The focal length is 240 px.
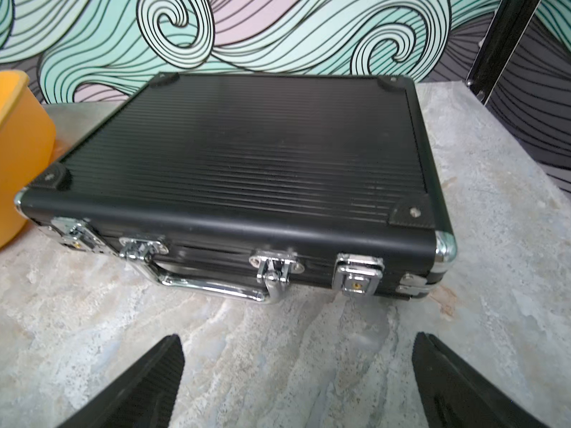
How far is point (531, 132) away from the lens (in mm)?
306

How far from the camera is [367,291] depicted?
0.491ft

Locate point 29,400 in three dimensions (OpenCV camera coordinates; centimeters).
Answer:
(-15.5, 10.5, 15.2)

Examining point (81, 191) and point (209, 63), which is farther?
point (209, 63)

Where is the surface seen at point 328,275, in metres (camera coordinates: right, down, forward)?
(0.028, 0.037, 0.154)

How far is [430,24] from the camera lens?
0.35 metres

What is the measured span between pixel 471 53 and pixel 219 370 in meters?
0.53

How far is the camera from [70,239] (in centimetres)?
17.0

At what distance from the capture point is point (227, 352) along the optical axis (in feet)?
0.53

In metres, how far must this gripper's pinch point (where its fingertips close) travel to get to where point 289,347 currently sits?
0.07

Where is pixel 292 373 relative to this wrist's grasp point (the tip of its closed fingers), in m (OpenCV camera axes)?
(0.001, 0.043, 0.055)

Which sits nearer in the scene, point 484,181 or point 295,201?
point 295,201

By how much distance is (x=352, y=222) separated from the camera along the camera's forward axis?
0.14 m

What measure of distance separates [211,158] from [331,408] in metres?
0.17

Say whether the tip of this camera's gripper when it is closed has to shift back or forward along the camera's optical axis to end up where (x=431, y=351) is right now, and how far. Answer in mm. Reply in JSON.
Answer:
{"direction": "back", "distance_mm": 20}

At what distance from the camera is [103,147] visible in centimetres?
19.7

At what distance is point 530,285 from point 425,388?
6.52 inches

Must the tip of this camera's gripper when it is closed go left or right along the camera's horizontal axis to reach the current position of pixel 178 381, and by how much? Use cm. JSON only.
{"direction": "left", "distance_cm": 4.8}

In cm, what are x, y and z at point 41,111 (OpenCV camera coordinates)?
(-29.1, -11.5, 29.6)

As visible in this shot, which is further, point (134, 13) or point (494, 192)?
point (134, 13)

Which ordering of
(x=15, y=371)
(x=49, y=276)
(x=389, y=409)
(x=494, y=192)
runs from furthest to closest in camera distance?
(x=494, y=192), (x=49, y=276), (x=15, y=371), (x=389, y=409)

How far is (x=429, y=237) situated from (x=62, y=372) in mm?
240

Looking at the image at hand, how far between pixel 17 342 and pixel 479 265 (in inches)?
13.43

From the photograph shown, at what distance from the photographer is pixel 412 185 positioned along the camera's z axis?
0.15 meters

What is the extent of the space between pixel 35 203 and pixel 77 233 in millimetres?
34

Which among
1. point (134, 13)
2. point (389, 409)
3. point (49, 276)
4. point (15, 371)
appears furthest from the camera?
point (134, 13)

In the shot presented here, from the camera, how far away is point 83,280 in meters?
0.20
